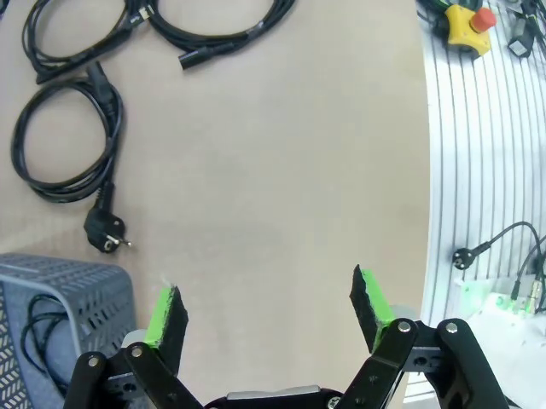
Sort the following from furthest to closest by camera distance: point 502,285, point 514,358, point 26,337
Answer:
point 502,285 > point 514,358 > point 26,337

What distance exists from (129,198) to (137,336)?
0.216 meters

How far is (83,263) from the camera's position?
27.5 cm

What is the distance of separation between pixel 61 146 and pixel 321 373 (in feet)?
1.242

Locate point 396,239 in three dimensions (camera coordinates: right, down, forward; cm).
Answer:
(12.5, 3.1, 30.0)

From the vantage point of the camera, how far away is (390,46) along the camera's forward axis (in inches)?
11.67

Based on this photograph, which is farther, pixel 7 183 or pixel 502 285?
pixel 502 285

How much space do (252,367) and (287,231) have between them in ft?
0.491

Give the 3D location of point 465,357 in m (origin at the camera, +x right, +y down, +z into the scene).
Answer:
(0.058, 0.045, 0.073)

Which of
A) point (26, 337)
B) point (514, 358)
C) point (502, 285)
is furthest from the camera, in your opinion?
point (502, 285)

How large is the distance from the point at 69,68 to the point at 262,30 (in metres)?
0.219

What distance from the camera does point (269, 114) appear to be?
29.2 centimetres

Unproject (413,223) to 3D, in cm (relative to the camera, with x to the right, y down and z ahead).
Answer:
(14.5, 1.5, 30.1)

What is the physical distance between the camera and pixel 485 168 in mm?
452

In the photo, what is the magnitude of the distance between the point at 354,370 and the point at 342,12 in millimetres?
398

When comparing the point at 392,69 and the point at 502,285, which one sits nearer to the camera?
the point at 392,69

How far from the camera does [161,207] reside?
29.0 cm

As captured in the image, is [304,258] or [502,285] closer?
[304,258]

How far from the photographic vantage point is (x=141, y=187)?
0.288 metres

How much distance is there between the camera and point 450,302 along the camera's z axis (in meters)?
0.451

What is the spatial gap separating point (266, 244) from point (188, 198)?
8.7 cm

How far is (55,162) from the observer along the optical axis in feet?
0.928

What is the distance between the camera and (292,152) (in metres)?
0.294
